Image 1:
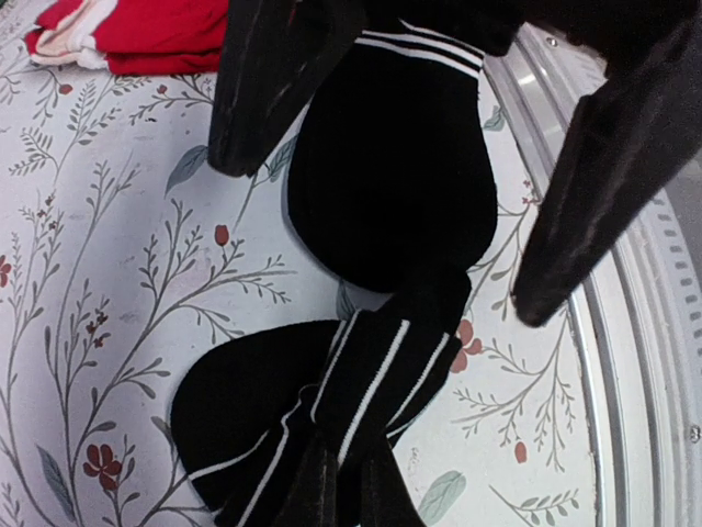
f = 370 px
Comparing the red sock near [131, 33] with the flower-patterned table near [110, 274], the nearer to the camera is the flower-patterned table.
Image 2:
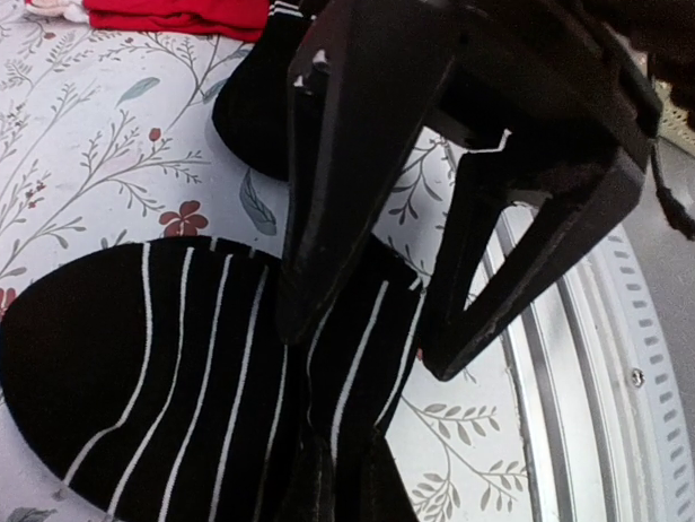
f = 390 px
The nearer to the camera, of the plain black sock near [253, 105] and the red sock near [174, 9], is the plain black sock.
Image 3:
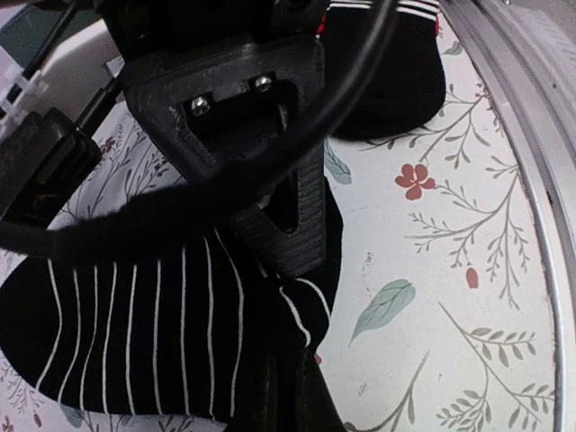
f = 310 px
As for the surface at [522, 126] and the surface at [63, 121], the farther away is the surface at [522, 126].
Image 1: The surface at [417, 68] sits 16.1 centimetres from the camera.
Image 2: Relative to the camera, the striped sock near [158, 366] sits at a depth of 9.5 centimetres.
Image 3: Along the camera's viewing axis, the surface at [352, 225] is 12.2 centimetres out.
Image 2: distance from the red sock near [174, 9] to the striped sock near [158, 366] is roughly 19.9 centimetres
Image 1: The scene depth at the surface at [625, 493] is 11.2 centimetres.
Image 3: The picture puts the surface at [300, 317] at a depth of 10.0 centimetres.
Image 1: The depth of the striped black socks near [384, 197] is 13.6 centimetres.
